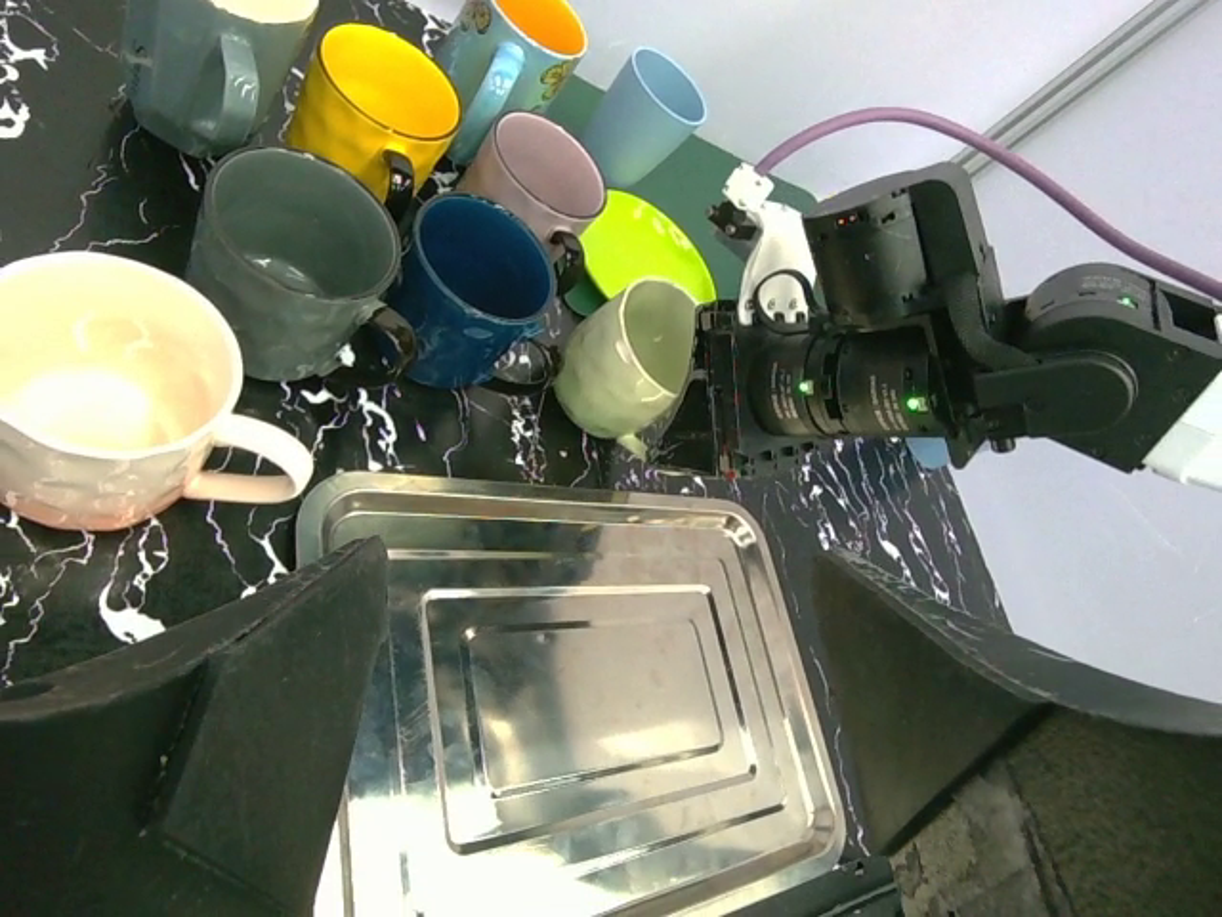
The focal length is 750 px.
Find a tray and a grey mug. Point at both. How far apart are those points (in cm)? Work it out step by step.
Tray: pixel (592, 740), depth ≈ 42.3 cm
Grey mug: pixel (294, 249), depth ≈ 40.8 cm
Offset across the image ≈ 32.1 cm
Depth offset = 42.3 − 40.8 = 1.5 cm
Distance = √(offset across the image² + depth offset²) = √(32.1² + 1.5²) = 32.1 cm
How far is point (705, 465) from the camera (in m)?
0.45
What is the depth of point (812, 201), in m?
0.94
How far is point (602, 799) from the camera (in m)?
0.41
